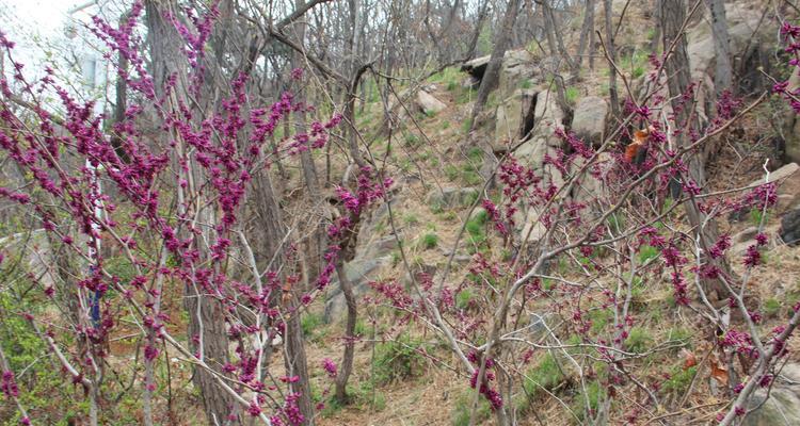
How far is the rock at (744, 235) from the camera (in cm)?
602.0
